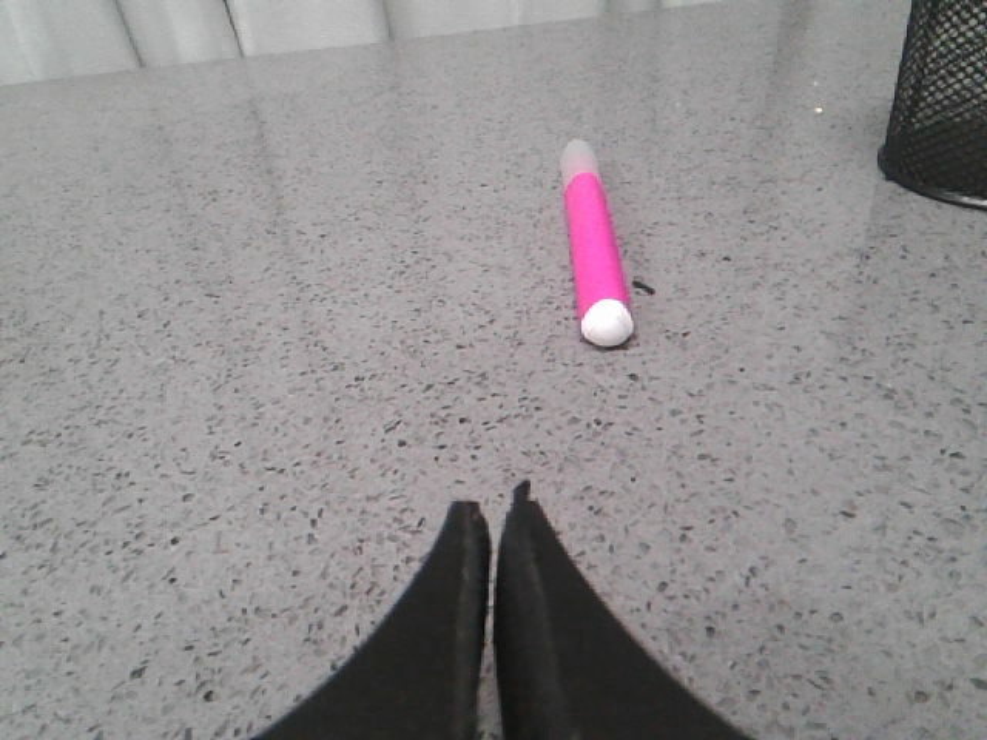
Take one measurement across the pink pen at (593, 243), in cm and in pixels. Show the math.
Physical size ≈ 1.6 cm
Opposite edges: (570, 248), (616, 240)
Apparent size = √((616 - 570)² + (248 - 240)²) = 47 px
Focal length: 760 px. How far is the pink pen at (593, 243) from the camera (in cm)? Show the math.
Distance from the camera = focal length · physical size / apparent size = 760 · 1.6 / 47 = 25.9 cm
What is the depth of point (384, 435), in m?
0.207
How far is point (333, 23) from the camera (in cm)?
56.5
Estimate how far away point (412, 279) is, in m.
0.277
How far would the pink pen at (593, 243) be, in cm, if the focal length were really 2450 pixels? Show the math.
Distance from the camera = focal length · physical size / apparent size = 2450 · 1.6 / 47 = 83.4 cm
